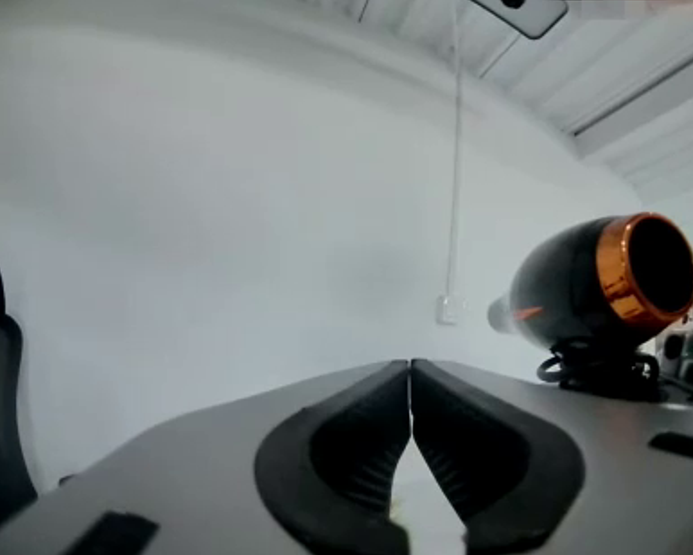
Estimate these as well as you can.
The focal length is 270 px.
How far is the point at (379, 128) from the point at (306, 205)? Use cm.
40.9 centimeters

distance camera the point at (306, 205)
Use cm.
79.6 centimeters

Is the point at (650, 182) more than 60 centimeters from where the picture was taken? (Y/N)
Y

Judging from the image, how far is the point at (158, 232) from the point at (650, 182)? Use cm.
310.3 centimeters

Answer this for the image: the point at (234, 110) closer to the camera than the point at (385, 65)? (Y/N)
Y

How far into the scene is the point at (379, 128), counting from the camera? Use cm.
88.4 centimeters

